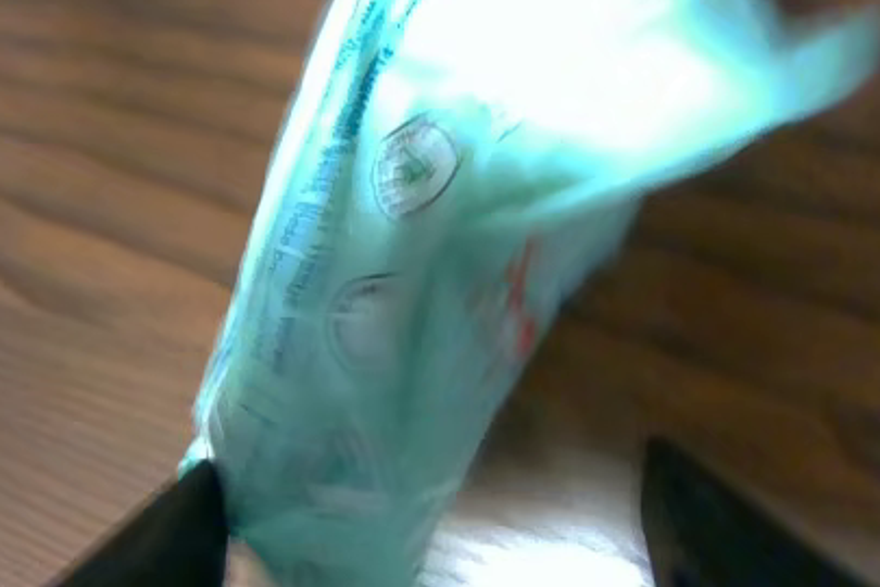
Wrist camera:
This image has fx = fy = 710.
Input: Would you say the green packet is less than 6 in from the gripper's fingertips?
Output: Yes.
